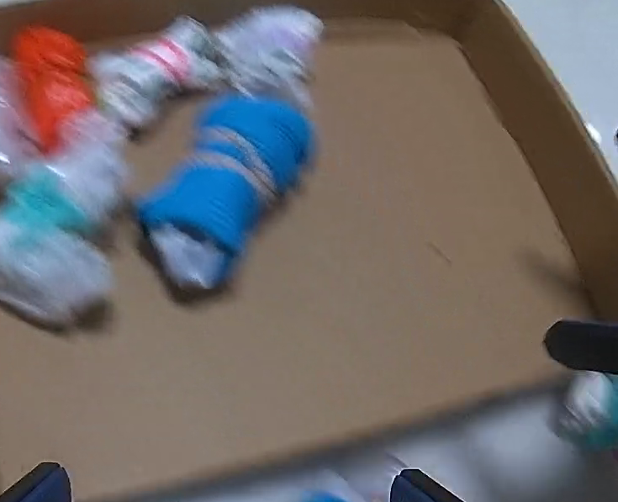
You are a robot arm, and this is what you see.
How far is it from the surface at (385, 326) over to the surface at (334, 380)?
1) 17 millimeters 2) 35 millimeters 3) 8 millimeters 4) 4 millimeters
2) 35 millimeters

Please compare the surface at (414, 92) and the surface at (135, 477) and say which is nearer to the camera.
1) the surface at (135, 477) 2) the surface at (414, 92)
1) the surface at (135, 477)

For this image, determine the depth of the surface at (196, 158).
1) 168 millimeters 2) 115 millimeters 3) 245 millimeters
3) 245 millimeters

Checking: how far is the surface at (414, 92) from the surface at (494, 446)?
1) 97 millimeters 2) 194 millimeters 3) 386 millimeters
2) 194 millimeters

Tell me the distance from the viewpoint to the surface at (494, 446).
1) 261 millimeters 2) 148 millimeters
1) 261 millimeters

Please report the distance between the lens and the surface at (242, 181).
1) 401 millimeters 2) 238 millimeters
2) 238 millimeters

